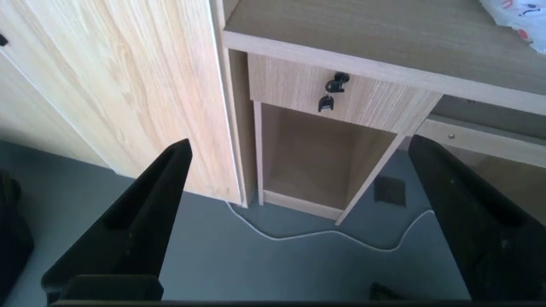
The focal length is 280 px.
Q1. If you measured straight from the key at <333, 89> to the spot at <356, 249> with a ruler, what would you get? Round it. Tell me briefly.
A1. Roughly 28 inches.

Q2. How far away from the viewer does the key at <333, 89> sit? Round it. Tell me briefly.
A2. It's 16 inches away.

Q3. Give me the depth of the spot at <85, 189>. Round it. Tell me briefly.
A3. That's 42 inches.

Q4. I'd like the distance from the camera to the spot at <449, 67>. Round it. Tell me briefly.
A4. That's 14 inches.

